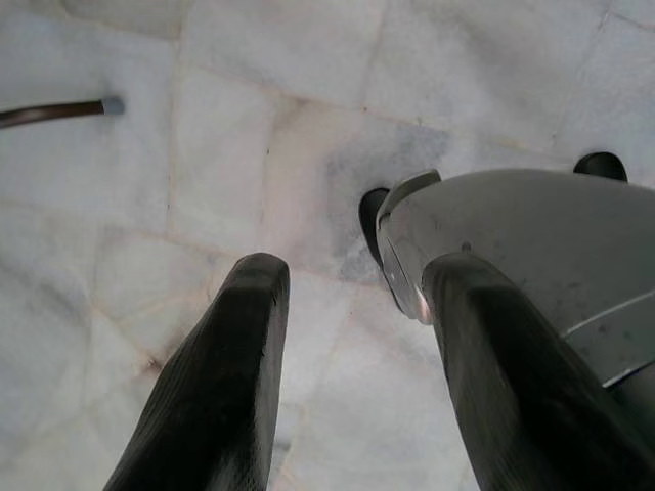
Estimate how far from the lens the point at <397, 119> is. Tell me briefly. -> The point at <397, 119> is at a depth of 59.4 centimetres.
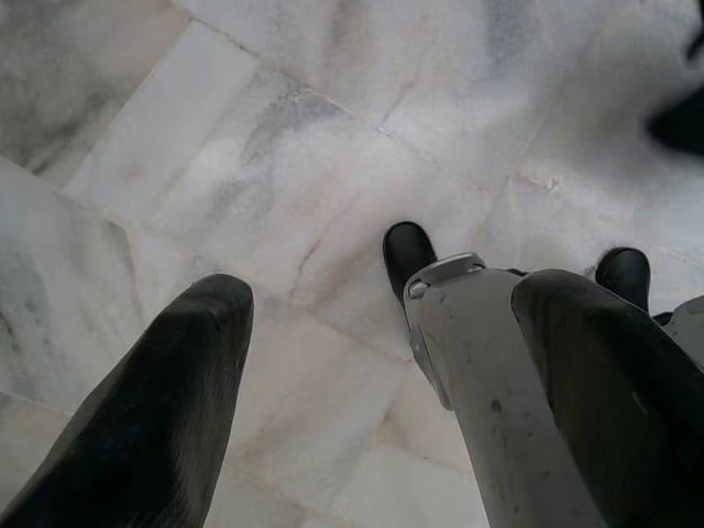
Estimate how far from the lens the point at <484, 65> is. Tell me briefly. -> The point at <484, 65> is at a depth of 62.0 centimetres.
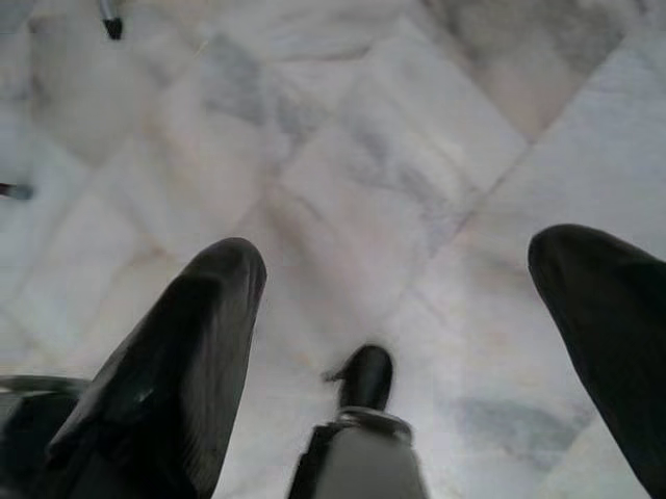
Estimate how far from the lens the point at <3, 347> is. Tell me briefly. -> The point at <3, 347> is at a depth of 71.8 centimetres.
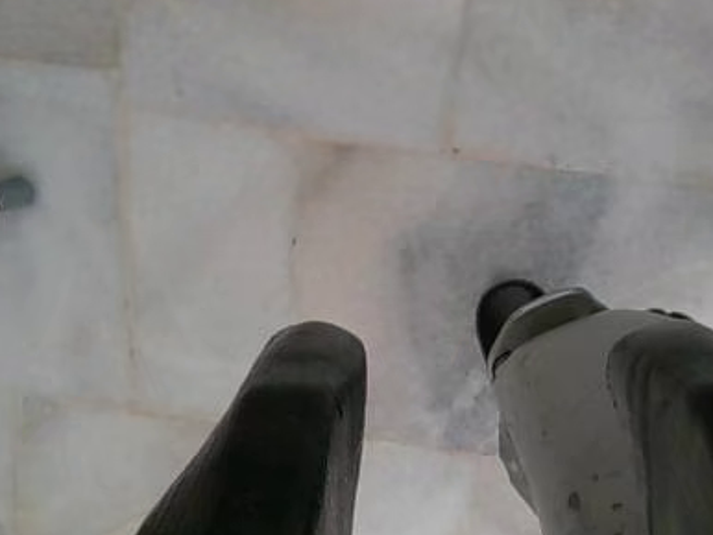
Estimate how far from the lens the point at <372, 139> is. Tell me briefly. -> The point at <372, 139> is at a depth of 62.0 centimetres.
